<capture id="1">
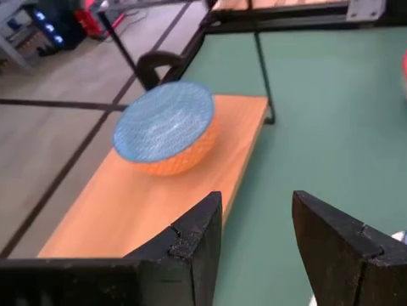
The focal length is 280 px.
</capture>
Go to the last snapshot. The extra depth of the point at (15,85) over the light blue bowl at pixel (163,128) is two thousand eight hundred sixty-five millimetres.
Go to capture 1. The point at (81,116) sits two thousand three hundred sixty-six millimetres from the camera.
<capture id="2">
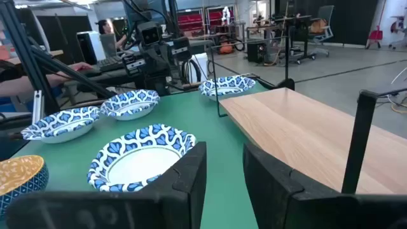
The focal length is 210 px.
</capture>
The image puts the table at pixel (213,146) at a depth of four hundred thirty millimetres.
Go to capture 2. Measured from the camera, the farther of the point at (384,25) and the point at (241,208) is the point at (384,25).
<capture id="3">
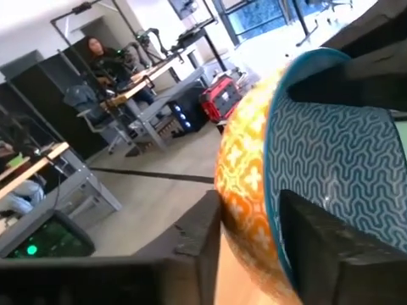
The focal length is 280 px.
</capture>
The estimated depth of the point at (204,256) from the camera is sixty-one millimetres.
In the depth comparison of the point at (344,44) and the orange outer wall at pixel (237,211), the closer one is the orange outer wall at pixel (237,211).
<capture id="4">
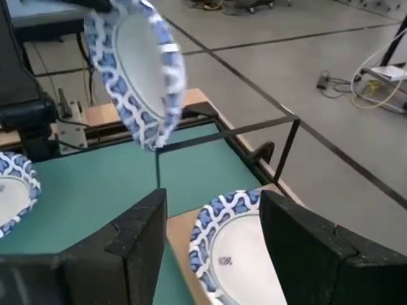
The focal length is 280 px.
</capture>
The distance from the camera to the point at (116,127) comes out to six hundred four millimetres.
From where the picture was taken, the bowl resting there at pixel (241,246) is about three hundred sixty-four millimetres away.
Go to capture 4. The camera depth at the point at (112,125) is six hundred six millimetres.
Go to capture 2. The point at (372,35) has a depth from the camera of four thousand eight hundred fifty-six millimetres.
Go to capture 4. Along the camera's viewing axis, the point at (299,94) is two thousand six hundred seventy-two millimetres out.
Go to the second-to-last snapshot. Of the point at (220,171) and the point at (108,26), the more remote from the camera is the point at (108,26).
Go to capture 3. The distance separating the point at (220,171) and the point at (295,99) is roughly sixty-four millimetres.
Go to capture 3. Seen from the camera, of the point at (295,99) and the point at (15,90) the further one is the point at (15,90).
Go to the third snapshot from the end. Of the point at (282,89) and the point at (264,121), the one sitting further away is the point at (282,89).
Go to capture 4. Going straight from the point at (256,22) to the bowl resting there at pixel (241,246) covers four thousand five hundred twenty-one millimetres.
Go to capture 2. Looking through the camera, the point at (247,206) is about two hundred ninety-one millimetres away.
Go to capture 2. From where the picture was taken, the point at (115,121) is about six hundred six millimetres away.
